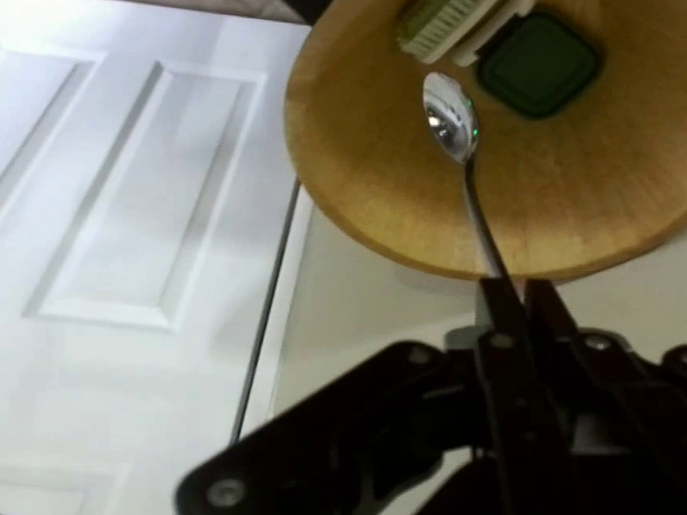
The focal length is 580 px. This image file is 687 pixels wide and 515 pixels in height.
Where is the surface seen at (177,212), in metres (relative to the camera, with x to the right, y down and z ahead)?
(-0.271, -0.074, 1.001)

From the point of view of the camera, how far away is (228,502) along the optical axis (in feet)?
0.277

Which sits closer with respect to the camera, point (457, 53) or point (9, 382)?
point (457, 53)

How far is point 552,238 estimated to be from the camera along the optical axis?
0.489 metres

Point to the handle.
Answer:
(484, 224)

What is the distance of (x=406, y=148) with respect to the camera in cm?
50.3

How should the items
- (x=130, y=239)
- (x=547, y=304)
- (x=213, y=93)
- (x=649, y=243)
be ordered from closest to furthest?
(x=547, y=304)
(x=649, y=243)
(x=130, y=239)
(x=213, y=93)

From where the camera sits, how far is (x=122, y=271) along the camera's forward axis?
953mm

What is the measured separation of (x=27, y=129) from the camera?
1.153 m

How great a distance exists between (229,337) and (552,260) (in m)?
0.520

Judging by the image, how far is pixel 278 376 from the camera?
79.2 cm

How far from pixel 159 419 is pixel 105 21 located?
0.933 metres

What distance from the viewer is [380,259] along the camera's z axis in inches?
29.04

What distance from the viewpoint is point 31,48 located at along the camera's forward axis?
1292 millimetres

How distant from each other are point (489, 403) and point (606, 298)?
417 millimetres

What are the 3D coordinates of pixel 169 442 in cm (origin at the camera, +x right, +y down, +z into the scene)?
(-22.5, 24.2, 79.4)

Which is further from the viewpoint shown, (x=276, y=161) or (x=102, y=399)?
(x=276, y=161)

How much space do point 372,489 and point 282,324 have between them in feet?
2.430
